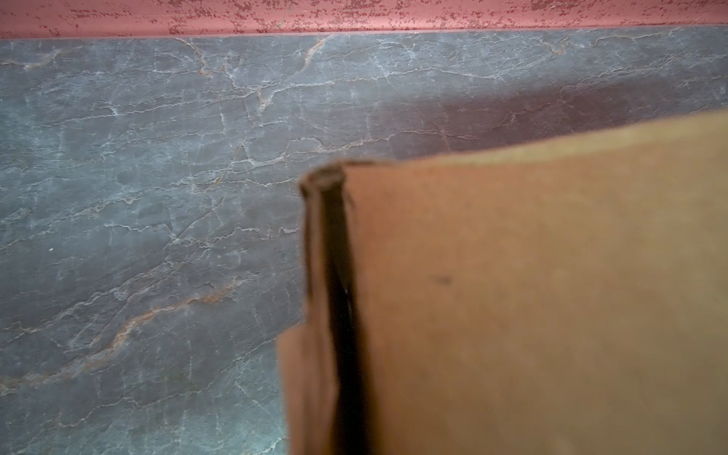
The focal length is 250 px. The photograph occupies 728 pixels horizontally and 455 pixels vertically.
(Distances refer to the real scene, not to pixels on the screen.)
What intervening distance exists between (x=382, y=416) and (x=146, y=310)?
19.2 centimetres

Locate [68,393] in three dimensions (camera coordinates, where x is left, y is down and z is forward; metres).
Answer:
(0.187, 0.100, 0.162)

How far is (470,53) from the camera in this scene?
0.263 meters

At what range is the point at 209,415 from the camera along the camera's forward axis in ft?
0.520

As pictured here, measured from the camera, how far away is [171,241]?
196 mm

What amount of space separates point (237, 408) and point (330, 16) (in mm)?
351

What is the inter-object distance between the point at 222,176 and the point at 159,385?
0.144 metres

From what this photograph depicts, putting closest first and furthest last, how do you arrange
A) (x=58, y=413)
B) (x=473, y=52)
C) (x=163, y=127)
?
(x=58, y=413) → (x=163, y=127) → (x=473, y=52)

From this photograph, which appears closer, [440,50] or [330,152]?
[330,152]

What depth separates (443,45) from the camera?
0.873ft

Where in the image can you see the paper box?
[532,295]

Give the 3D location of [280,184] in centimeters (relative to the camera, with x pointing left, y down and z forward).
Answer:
(6.7, -3.2, 21.3)

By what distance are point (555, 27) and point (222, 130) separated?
36.4 centimetres

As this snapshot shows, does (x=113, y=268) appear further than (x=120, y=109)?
No

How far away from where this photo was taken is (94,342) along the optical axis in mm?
172

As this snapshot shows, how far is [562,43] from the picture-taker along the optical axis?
268 mm

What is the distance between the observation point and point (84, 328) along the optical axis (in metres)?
0.175

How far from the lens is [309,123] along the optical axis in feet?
0.765
